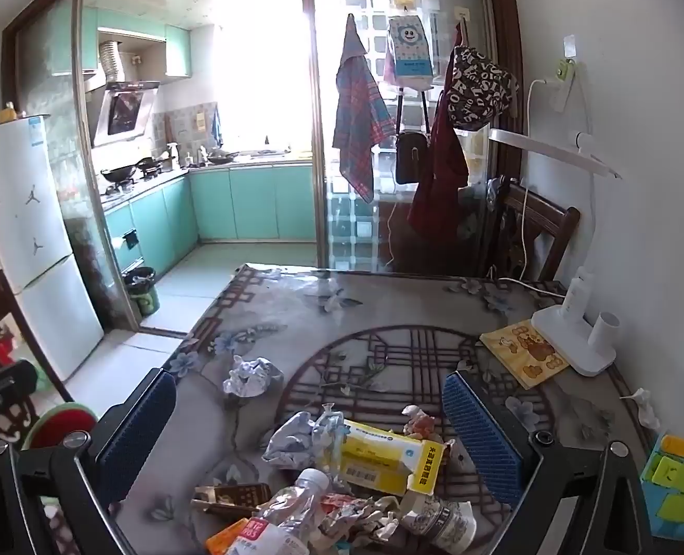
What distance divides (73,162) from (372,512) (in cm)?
198.5

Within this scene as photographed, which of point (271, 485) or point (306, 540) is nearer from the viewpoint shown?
point (306, 540)

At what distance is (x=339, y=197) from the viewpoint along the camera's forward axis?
1.239m

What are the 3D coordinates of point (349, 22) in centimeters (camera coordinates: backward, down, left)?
(-85.3, -88.8, -5.3)

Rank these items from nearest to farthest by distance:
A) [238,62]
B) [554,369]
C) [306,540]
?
[306,540]
[554,369]
[238,62]

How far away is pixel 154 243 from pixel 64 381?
1.325 meters

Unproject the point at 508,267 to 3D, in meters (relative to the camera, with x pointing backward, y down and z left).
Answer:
(-0.980, -0.032, -0.566)

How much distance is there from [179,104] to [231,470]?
11.781 feet

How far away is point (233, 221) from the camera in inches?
111.10

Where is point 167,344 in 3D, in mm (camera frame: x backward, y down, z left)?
(-1624, 396, 1006)

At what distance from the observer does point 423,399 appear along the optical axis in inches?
17.77

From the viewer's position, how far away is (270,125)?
2.820 m

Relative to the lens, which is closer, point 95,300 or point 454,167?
point 454,167

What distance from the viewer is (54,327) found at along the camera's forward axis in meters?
1.193

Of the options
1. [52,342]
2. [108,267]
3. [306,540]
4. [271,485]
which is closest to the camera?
[306,540]

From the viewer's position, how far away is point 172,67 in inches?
88.48

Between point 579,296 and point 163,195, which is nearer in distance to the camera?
point 579,296

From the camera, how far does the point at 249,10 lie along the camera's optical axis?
2.217 meters

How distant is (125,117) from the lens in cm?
200.4

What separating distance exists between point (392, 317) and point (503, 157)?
825 millimetres

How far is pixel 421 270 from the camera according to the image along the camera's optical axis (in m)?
1.299

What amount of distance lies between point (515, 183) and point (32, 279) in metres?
2.196

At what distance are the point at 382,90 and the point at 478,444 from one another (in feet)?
3.832
